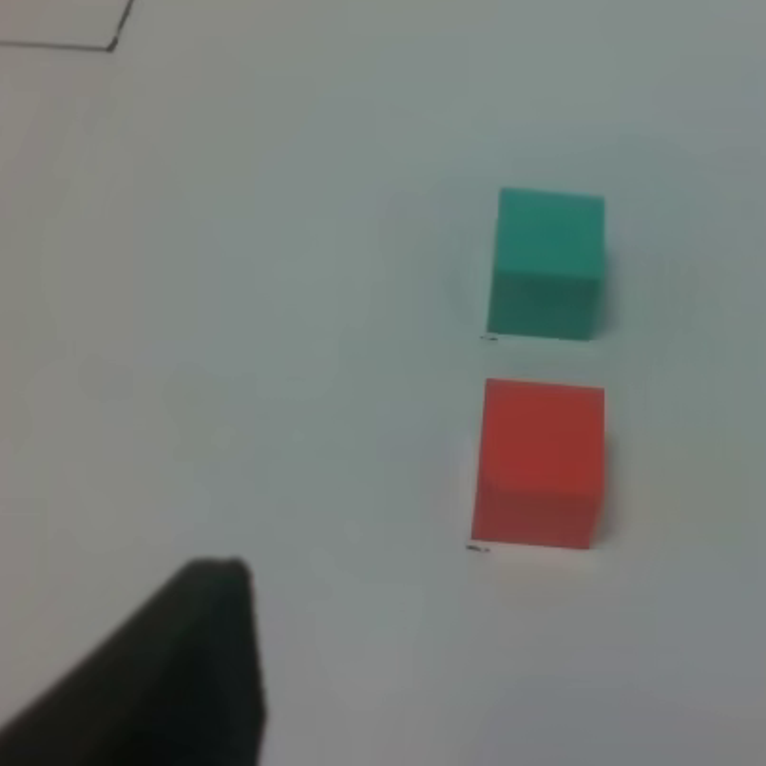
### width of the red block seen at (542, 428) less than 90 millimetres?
yes

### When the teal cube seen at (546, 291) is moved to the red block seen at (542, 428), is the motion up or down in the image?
down

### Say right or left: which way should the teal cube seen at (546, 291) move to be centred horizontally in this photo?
left

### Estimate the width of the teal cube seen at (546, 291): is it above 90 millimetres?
no

